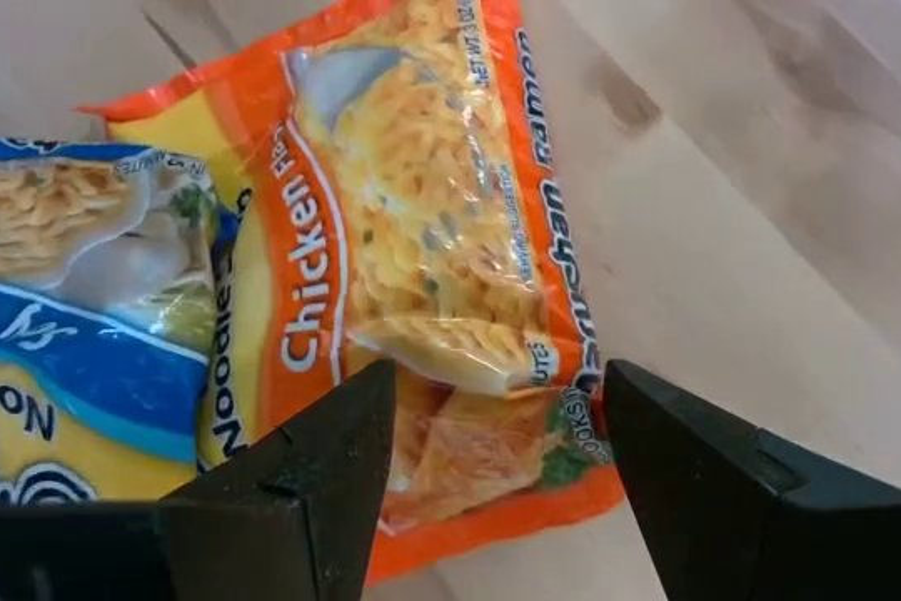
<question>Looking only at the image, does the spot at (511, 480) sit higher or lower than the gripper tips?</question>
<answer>lower</answer>
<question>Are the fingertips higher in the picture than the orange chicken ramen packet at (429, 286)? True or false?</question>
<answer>false</answer>
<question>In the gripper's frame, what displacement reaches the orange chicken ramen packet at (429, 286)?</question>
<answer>0.017 meters left, 0.021 meters up, 0.006 meters forward</answer>
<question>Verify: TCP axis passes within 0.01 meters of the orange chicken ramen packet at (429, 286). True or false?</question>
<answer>false</answer>
